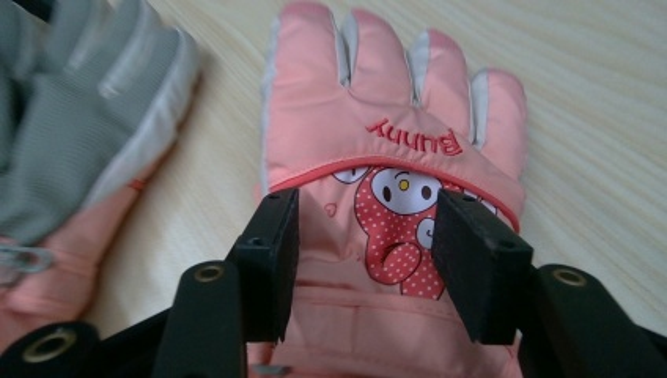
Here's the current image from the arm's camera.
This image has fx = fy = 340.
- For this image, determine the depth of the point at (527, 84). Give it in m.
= 0.169
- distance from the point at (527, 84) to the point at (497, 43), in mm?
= 29
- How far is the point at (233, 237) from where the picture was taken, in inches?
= 6.0
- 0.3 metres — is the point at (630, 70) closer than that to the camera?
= Yes.
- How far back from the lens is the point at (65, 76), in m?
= 0.163
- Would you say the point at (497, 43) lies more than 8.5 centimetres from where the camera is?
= Yes.
